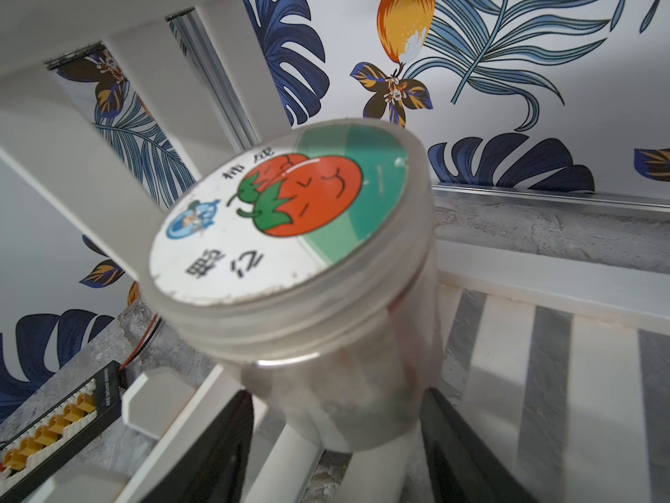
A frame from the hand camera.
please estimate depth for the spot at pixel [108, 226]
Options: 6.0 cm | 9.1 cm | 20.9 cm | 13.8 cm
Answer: 9.1 cm
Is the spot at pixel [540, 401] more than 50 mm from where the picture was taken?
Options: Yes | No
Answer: Yes
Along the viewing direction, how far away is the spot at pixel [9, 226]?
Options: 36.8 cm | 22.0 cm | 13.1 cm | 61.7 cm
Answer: 36.8 cm
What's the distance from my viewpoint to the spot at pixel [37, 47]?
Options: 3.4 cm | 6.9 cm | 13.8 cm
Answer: 6.9 cm
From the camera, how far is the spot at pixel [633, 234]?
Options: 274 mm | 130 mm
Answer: 274 mm
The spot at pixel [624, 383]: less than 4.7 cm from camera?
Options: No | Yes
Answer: No
